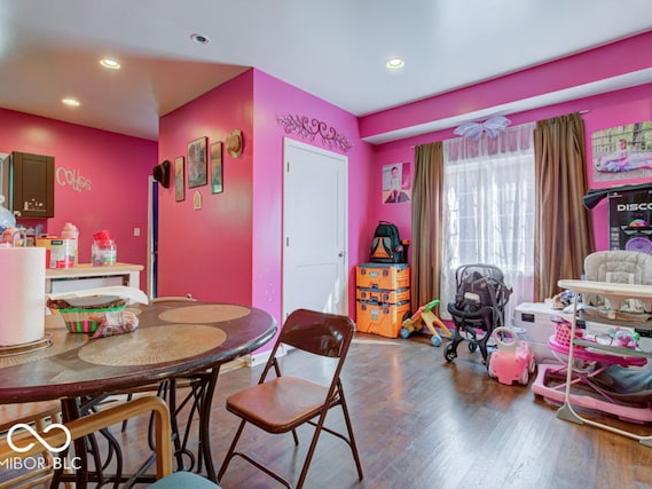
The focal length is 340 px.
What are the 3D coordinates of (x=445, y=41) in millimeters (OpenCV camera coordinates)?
(987, -1673, 2742)

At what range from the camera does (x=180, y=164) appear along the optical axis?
4.15m

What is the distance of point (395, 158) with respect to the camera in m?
4.61

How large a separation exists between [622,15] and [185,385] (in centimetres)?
373

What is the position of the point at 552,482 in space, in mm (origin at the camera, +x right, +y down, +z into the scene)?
(1067, 1119, 1538)

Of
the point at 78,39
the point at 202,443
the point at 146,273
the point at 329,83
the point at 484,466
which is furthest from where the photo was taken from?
the point at 146,273

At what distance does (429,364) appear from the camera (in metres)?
3.11

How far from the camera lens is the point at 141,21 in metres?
2.59

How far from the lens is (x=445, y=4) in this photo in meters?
2.30

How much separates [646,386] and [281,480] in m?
2.49

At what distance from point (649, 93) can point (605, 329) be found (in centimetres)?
209

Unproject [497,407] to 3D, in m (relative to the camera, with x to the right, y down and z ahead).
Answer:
(1.18, 1.12, 2.27)

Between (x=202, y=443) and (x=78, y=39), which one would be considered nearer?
(x=202, y=443)

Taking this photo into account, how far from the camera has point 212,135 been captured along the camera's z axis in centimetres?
369

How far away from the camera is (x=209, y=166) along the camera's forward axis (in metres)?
3.75

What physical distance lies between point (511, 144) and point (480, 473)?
10.5 feet

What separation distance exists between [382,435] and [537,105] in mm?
3455

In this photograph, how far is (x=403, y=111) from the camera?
406 cm

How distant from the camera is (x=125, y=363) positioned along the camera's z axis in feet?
2.87

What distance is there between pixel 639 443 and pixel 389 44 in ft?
10.5

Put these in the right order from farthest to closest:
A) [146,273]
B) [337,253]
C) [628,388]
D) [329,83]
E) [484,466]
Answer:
[146,273], [337,253], [329,83], [628,388], [484,466]

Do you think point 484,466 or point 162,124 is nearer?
point 484,466

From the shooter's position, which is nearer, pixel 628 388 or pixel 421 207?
pixel 628 388
